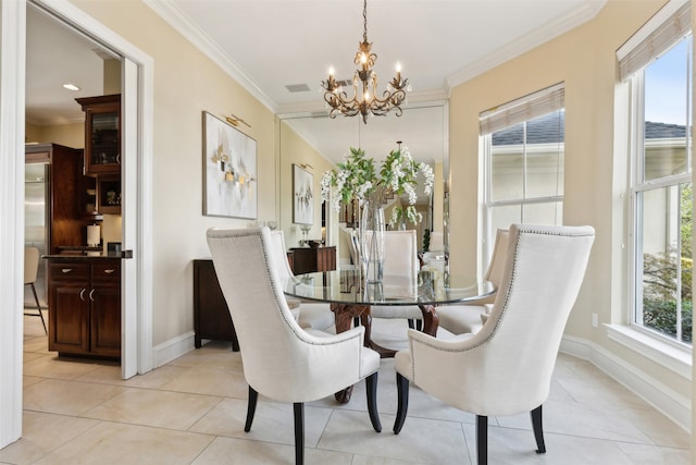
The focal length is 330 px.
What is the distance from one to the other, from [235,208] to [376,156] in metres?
4.05

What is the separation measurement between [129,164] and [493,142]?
3598mm

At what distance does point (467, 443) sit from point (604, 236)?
197 centimetres

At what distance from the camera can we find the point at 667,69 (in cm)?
219

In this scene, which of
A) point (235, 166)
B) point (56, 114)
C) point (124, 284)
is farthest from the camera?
point (56, 114)

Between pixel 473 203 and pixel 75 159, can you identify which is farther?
pixel 75 159

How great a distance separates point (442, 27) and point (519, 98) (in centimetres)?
108

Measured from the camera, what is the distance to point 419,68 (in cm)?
384

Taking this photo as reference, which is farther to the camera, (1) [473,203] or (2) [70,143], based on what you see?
(2) [70,143]

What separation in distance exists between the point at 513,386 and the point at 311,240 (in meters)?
5.19

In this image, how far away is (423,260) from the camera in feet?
16.1

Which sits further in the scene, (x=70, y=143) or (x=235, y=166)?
(x=70, y=143)

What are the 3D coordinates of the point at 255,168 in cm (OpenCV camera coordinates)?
(-119, -82, 427)

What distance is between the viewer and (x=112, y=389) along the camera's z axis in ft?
7.40

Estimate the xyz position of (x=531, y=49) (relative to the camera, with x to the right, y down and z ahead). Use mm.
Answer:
(1800, -1794, 3281)

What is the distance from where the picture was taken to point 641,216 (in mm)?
2422

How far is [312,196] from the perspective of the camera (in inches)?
257

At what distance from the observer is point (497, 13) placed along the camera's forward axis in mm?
2883

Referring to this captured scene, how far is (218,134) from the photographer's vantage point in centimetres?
346

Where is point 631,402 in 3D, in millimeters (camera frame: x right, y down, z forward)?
(1750, 1048, 2064)

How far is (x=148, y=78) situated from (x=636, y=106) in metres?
3.67

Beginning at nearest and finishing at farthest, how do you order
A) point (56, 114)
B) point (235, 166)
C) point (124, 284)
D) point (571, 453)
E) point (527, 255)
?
point (527, 255) → point (571, 453) → point (124, 284) → point (235, 166) → point (56, 114)

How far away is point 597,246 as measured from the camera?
2.69 meters
